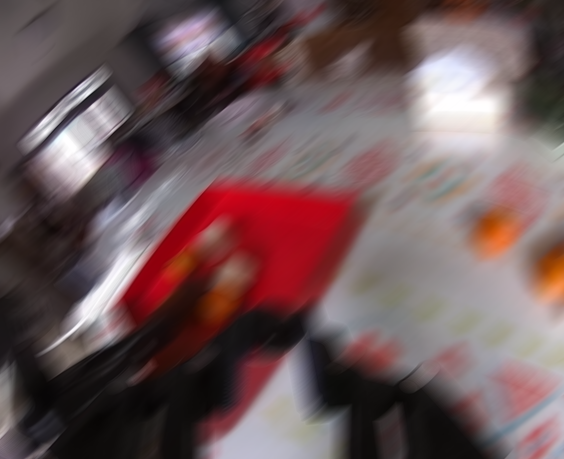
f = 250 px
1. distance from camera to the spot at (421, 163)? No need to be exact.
26cm.
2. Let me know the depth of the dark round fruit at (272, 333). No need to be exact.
10cm.
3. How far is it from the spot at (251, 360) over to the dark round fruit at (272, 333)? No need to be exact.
7cm.
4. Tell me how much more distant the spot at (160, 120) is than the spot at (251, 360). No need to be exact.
92cm.
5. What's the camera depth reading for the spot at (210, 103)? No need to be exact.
306cm.
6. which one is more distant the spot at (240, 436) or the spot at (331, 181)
The spot at (331, 181).
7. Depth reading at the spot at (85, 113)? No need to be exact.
343cm.
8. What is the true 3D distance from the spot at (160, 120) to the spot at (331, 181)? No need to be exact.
115cm.
